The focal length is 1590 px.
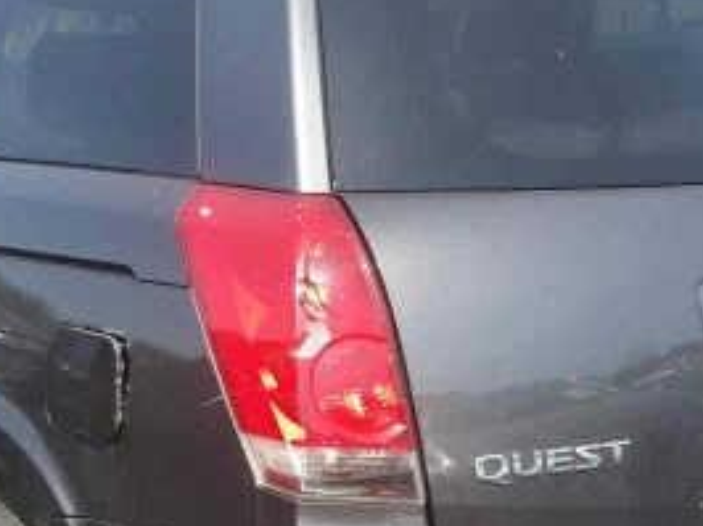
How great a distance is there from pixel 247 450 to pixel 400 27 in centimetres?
70

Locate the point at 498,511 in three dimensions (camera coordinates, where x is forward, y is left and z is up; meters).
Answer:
(2.27, -0.21, -0.36)

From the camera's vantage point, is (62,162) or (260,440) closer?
(260,440)

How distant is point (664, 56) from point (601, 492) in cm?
77

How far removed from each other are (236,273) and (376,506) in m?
0.40

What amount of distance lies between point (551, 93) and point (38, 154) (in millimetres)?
948

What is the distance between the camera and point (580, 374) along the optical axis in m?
2.33

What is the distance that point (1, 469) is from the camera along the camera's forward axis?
8.92 feet

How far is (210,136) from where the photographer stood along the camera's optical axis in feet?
8.23

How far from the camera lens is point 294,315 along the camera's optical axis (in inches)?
89.3

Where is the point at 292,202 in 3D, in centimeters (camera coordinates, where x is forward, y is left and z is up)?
(234, 9, 9)

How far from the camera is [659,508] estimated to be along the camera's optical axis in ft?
7.79

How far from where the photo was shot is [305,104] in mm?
2396

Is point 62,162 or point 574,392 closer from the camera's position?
point 574,392

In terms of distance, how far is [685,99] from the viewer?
8.64ft

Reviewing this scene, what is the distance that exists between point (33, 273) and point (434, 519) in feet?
2.85

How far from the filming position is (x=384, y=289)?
2276 mm

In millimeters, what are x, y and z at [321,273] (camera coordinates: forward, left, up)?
(2273, 43, -16)

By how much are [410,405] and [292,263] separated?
0.87ft

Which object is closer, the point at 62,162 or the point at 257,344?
the point at 257,344

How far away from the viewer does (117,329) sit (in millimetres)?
2485
